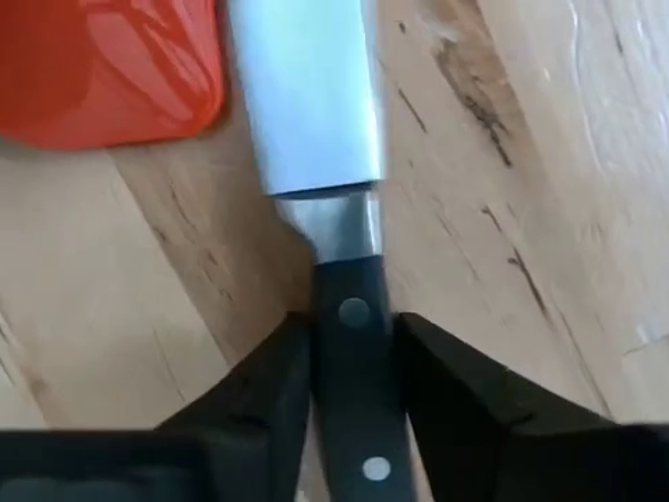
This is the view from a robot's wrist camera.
(1) I'd like the distance from the camera to point (432,134). In cm, please.
Solution: Depth: 9.7cm.
(2) Calculate the distance from point (257,368) to point (424,225). In cm, please.
Solution: roughly 4.8cm
(3) From this vantage point, how far off is point (257,368) (cm)?
Solution: Around 7.4cm.
(4) Is the separation between point (605,248) and the camera under 20cm? (Y/N)
Solution: Y
(5) Between point (605,248) and point (173,212), how far is it (cm)?
Solution: The distance is about 9.7cm.
(6) How far back from the lens is point (397,427) (cm)?
Solution: Maybe 9.3cm.
